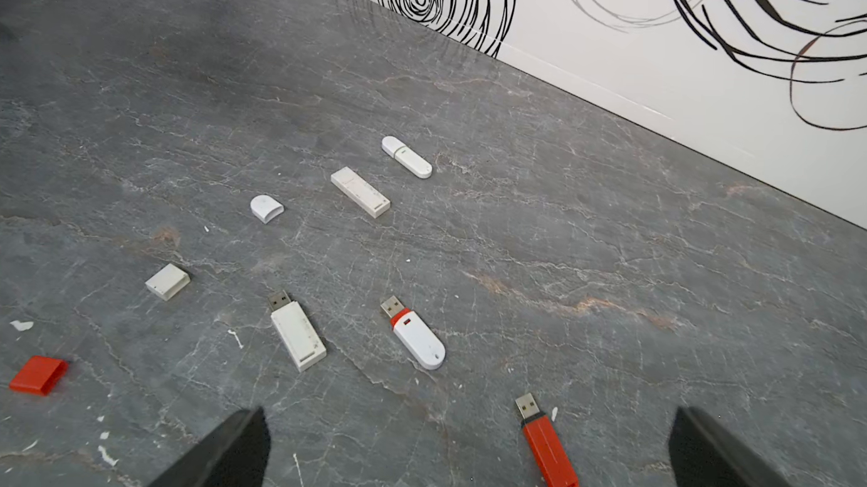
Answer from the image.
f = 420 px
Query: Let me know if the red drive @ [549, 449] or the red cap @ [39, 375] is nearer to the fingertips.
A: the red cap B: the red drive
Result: B
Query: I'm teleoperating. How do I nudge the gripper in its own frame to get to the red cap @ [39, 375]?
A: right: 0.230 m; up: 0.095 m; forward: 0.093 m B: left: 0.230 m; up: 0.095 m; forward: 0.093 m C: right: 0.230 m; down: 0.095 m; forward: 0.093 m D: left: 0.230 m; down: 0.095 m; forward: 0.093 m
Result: D
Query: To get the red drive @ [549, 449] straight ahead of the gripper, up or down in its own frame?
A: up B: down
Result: B
